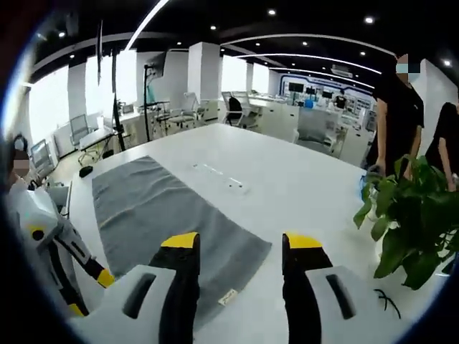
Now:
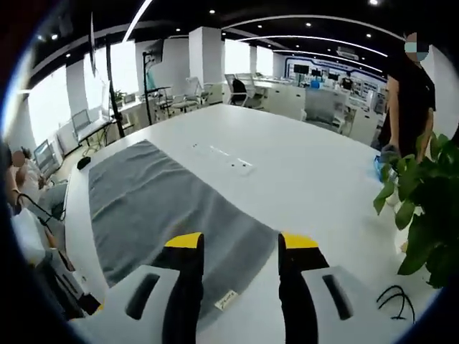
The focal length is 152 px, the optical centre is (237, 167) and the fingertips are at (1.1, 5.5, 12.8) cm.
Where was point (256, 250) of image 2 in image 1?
[251, 260]
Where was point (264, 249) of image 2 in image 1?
[257, 258]
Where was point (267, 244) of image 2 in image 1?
[260, 254]
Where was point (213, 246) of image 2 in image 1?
[212, 257]
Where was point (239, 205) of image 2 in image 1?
[236, 221]
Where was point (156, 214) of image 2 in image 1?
[162, 228]
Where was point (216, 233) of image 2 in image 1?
[215, 246]
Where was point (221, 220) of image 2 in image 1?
[220, 235]
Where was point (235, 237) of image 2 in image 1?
[232, 249]
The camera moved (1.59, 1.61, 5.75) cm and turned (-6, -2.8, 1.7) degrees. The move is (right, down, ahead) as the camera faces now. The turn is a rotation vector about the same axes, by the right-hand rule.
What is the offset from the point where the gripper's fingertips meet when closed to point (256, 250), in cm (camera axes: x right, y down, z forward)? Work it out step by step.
Match in image 1: (251, 260)
Lens distortion: too large to triangulate
Depth by eye ≈ 23.8 cm
Right of the camera ≈ 3.4 cm
Down from the camera ≈ 14.8 cm
Offset = (right, down, depth) - fingertips = (3.4, 14.8, 23.8) - (1.1, 5.5, 12.8) = (2.3, 9.3, 11.0) cm
Between the fingers? no
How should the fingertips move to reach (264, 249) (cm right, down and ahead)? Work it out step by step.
Match in image 1: (257, 258)
Lens distortion: too large to triangulate
Depth by eye ≈ 23.8 cm
Right of the camera ≈ 4.8 cm
Down from the camera ≈ 14.6 cm
Offset = (right, down, depth) - fingertips = (4.8, 14.6, 23.8) - (1.1, 5.5, 12.8) = (3.7, 9.1, 11.0) cm
Between the fingers? no
